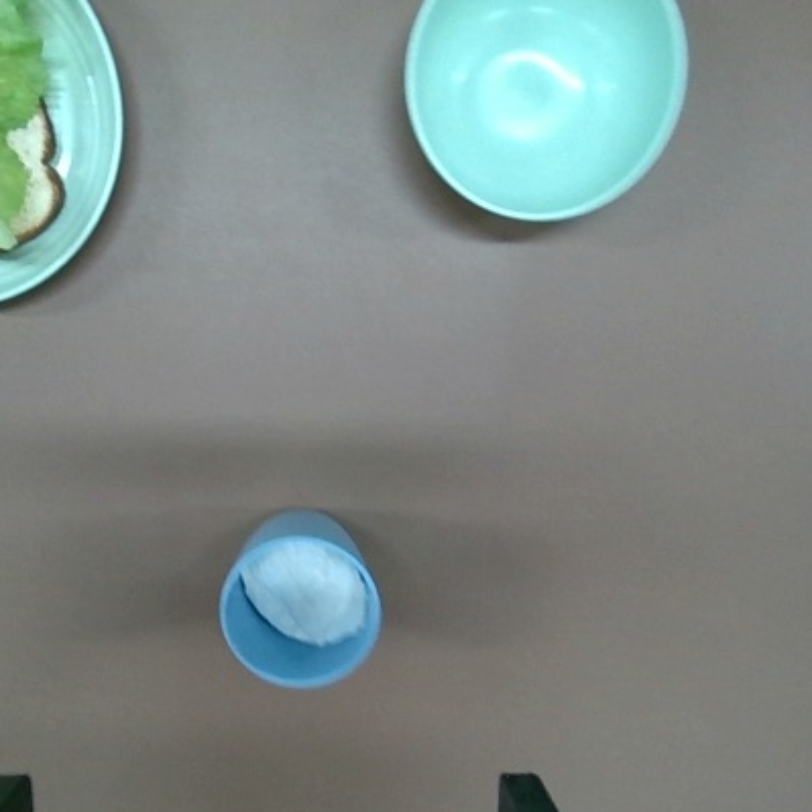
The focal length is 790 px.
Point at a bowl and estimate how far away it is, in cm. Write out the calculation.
Position in the image: (544, 98)
Opposite edges: (408, 108), (680, 108)
Apparent span = 680 - 408 = 272 px
Real span ≈ 13.1 cm
Distance from the camera = focal length × real span / apparent span = 790 × 13.1 / 272 = 38.0 cm
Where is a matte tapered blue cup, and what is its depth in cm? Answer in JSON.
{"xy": [281, 658], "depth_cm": 41.7}
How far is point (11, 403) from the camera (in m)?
0.462
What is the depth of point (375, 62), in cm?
42.3
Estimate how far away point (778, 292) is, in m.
0.456
